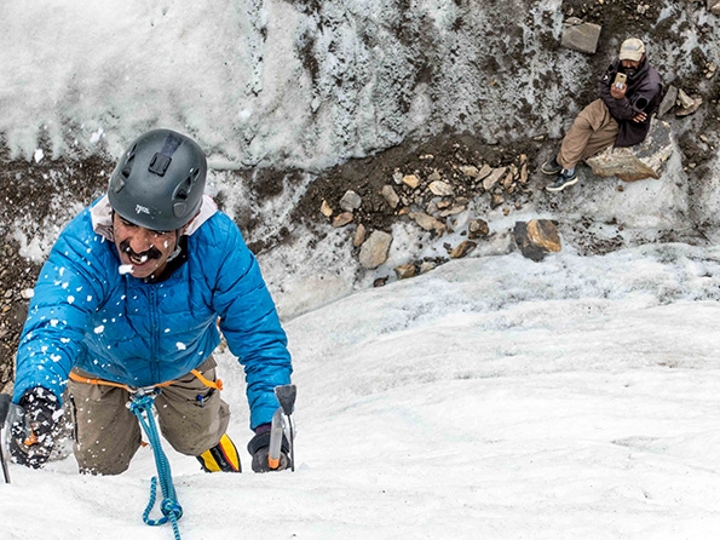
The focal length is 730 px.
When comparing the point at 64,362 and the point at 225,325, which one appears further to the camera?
the point at 225,325

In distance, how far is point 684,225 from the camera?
6940 millimetres

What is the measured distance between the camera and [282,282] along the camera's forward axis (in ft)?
22.1

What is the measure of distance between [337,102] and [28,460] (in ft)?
14.6

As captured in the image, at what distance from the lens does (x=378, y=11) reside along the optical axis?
263 inches

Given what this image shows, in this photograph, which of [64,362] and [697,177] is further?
[697,177]

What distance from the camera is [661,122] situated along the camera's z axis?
6.97m

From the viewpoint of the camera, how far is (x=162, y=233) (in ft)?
10.3

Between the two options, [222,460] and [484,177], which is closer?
[222,460]

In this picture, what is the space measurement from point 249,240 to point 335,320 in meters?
1.10

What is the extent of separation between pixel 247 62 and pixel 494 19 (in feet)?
7.76

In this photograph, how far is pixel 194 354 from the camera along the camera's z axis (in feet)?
12.9

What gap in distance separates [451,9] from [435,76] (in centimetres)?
64

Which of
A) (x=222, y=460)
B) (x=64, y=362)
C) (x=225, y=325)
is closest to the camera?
(x=64, y=362)

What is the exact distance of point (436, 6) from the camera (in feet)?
22.3

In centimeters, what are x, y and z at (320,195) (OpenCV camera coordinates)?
(-37, -70, 682)

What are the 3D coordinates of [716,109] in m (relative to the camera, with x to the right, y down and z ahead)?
(3.49, -1.57, 7.08)

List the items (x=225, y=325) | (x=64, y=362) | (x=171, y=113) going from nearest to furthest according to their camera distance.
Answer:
(x=64, y=362)
(x=225, y=325)
(x=171, y=113)

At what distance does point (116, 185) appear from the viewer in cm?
315

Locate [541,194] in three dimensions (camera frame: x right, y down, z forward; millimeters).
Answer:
(1765, -735, 7061)

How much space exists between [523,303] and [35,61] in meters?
4.74

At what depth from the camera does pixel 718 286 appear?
20.6 feet

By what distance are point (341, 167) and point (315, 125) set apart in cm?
46
